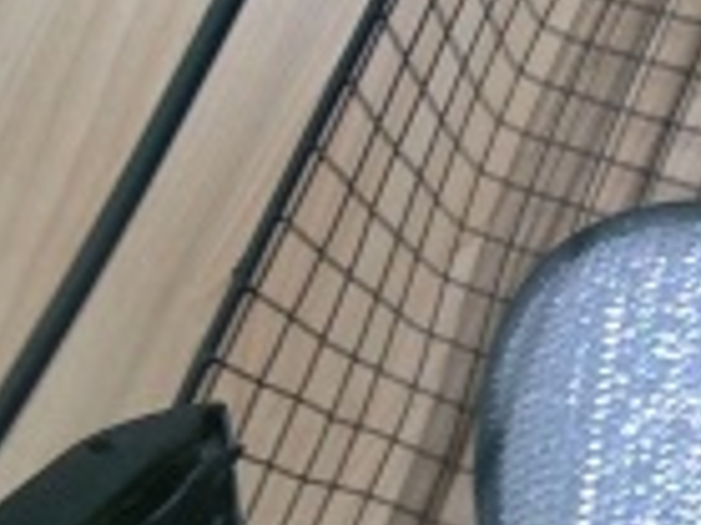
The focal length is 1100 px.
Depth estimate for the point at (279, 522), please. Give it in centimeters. 25.5 cm
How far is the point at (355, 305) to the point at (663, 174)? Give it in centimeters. 7.8 cm
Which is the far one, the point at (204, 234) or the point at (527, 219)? the point at (204, 234)
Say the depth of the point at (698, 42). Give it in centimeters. 24.9 cm
